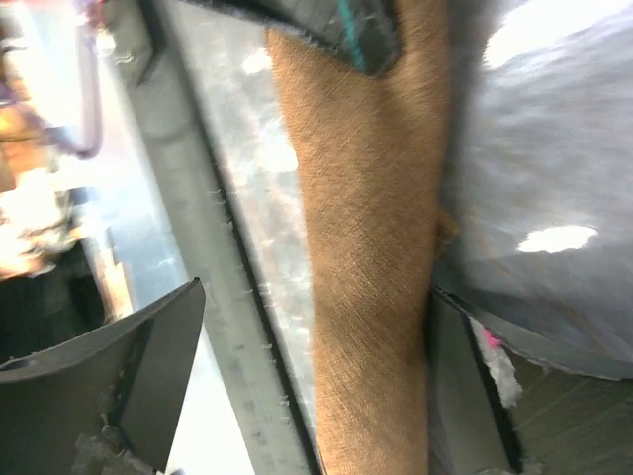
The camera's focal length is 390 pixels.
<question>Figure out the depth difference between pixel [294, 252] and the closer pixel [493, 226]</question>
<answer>About 0.094 meters</answer>
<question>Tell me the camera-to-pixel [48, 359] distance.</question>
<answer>About 0.079 meters</answer>
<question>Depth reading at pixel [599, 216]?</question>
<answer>About 0.100 meters</answer>
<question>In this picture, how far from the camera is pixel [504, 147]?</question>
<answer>About 0.113 meters</answer>
